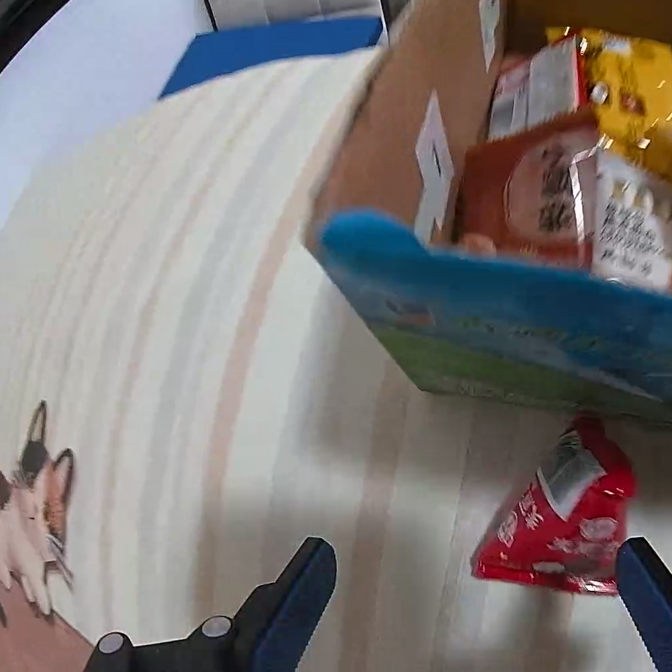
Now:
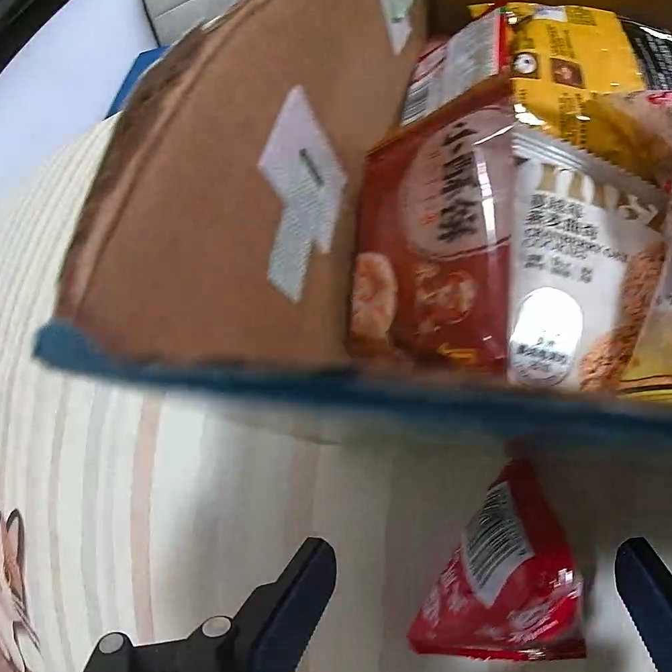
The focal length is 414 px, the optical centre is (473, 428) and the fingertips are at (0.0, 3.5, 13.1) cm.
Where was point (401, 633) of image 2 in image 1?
[466, 559]
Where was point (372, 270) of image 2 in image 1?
[478, 248]
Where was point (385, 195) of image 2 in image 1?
[486, 189]
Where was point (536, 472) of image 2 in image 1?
[602, 424]
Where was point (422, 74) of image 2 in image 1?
[504, 88]
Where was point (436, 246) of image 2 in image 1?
[537, 235]
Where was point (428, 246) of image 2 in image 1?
[530, 234]
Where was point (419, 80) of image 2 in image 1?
[503, 94]
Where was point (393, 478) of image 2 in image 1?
[473, 424]
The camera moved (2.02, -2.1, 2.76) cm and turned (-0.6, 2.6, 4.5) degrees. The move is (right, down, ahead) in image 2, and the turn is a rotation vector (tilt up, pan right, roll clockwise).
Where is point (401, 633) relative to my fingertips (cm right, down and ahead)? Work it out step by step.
Same point in image 1: (466, 559)
Lens distortion: too large to triangulate
Depth by eye ≈ 13.4 cm
Right of the camera ≈ -2.6 cm
Down from the camera ≈ 7.3 cm
Offset = (right, down, depth) − fingertips = (-2.6, 7.3, 13.4) − (0.0, 3.5, 13.1) = (-2.6, 3.8, 0.3) cm
Between the fingers? no
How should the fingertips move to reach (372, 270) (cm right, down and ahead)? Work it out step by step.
Same point in image 1: (478, 248)
Lens distortion: large, but it mostly cancels out here
Corrected for the turn = (478, 248) rotated by (0.6, -2.6, -4.5) degrees = (445, 243)
Shift in x = 445 − 372 = 73 px
Pixels from centre = 445 − 473 = -28 px
Depth = (focal length × move right − pixels from centre × move ahead) ÷ shift = (414 × 2.02 − (-28) × 2.76) ÷ 73 = (836.28 − (-77.28)) ÷ 73 = 913.56 ÷ 73 = 12.5 cm
Right of the camera ≈ -3.3 cm
Down from the camera ≈ -5.1 cm
Offset = (right, down, depth) − fingertips = (-3.3, -5.1, 12.5) − (0.0, 3.5, 13.1) = (-3.3, -8.6, -0.6) cm
Between the fingers? no
